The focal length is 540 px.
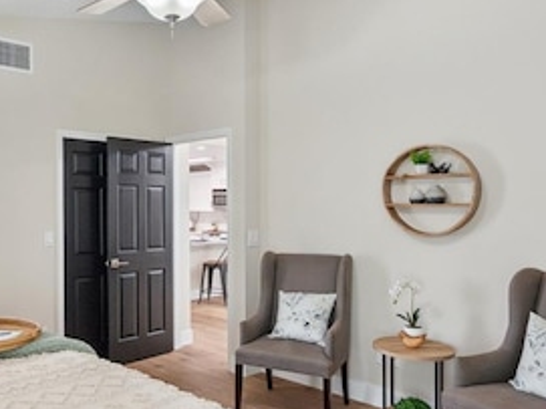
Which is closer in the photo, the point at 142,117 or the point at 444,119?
the point at 444,119

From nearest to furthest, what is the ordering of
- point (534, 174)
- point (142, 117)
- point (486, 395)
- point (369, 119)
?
point (486, 395) → point (534, 174) → point (369, 119) → point (142, 117)

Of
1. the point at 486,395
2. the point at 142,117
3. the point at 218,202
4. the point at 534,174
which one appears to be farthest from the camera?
the point at 218,202

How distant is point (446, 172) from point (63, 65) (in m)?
3.01

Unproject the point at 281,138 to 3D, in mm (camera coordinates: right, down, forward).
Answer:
(21, -533, 4380)

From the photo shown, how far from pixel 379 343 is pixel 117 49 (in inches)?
126

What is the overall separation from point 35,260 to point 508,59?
11.6ft

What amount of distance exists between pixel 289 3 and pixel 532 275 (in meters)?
2.57

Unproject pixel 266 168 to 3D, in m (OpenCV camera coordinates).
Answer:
(-0.09, -0.30, 4.47)

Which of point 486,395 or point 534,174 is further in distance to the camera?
point 534,174

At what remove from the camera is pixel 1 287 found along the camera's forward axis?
3.83m

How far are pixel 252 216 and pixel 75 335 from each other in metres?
1.82

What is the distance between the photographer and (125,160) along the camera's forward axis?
4630 millimetres

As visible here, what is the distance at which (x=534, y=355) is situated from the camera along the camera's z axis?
113 inches

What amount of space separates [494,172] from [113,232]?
2.90m

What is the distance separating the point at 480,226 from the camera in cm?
349

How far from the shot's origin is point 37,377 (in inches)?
76.8

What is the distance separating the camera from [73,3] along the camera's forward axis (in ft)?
12.6

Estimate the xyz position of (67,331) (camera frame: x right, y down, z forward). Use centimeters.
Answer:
(-174, 106, 428)

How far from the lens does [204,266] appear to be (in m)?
8.11

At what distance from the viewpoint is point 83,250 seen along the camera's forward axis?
14.6 ft

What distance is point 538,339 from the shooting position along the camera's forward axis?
291 cm

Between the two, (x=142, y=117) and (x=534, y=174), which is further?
(x=142, y=117)
